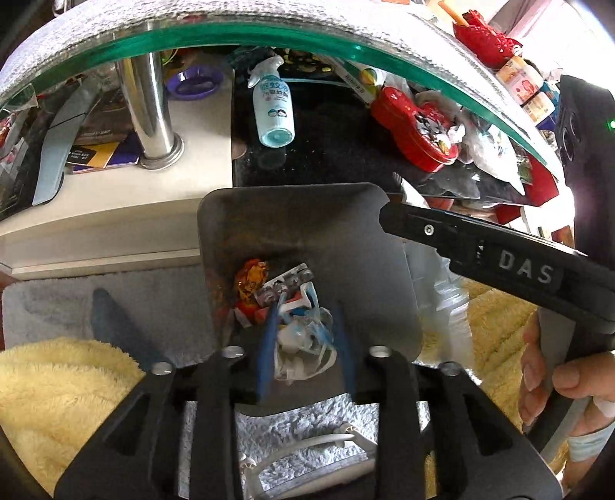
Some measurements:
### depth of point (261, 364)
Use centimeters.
8.0 centimetres

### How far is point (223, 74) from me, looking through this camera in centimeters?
24.8 centimetres

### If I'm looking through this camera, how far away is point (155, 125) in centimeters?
15.4 centimetres

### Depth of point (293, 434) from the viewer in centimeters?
32.9 centimetres

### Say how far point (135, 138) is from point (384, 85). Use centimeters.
35.4 centimetres

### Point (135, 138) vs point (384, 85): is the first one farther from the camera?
no

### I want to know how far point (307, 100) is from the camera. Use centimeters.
29.1 centimetres

